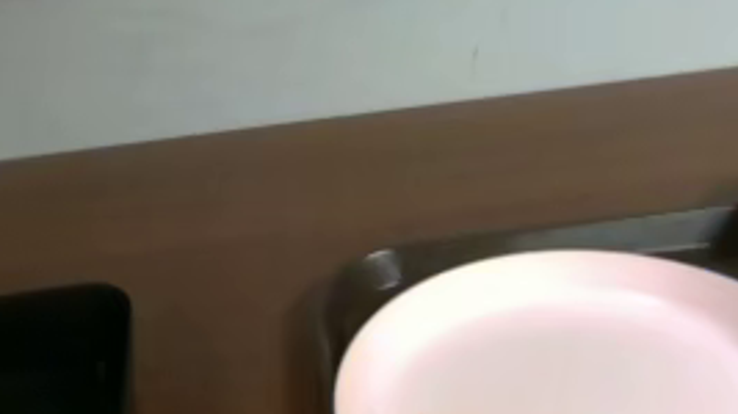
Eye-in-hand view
**Give me the direct distance from the spot at pixel (x=327, y=302) to the spot at pixel (x=275, y=169). In inches, please. Round it.**
~6 in.

**Give me the direct distance from the spot at pixel (x=465, y=147) to the spot at pixel (x=78, y=338). In inches, please. Round it.**
~11 in.

**Give me the direct distance from the spot at pixel (x=338, y=224) to the spot at pixel (x=534, y=180). In inches, please. Round it.**
~5 in.

**What's the distance from my viewpoint to the spot at pixel (x=78, y=338)? In inches, please. Round it.**
~15 in.

